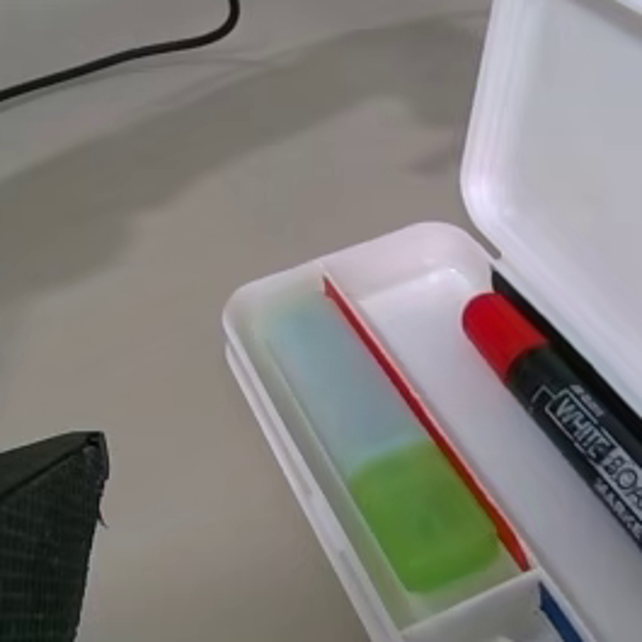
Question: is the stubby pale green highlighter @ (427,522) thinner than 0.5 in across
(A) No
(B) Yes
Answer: A

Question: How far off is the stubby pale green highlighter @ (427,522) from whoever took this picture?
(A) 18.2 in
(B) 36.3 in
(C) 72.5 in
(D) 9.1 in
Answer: D

